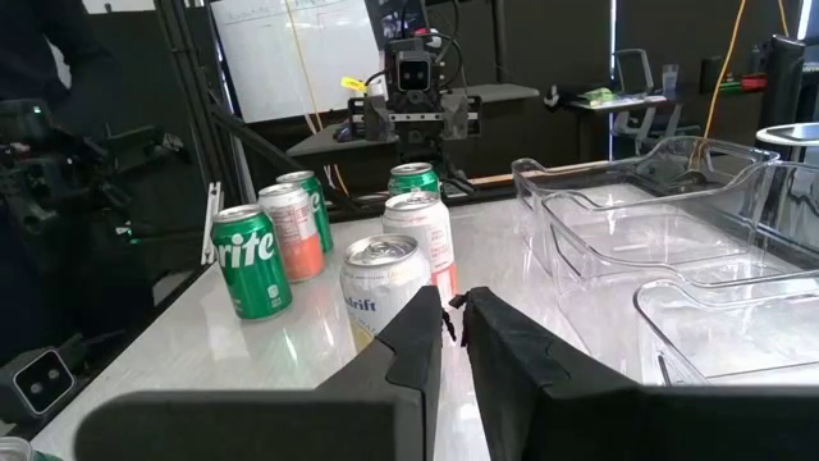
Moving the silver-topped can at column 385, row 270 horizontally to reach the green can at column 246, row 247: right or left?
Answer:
left
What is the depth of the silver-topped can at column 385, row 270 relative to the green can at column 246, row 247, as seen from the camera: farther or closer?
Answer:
closer
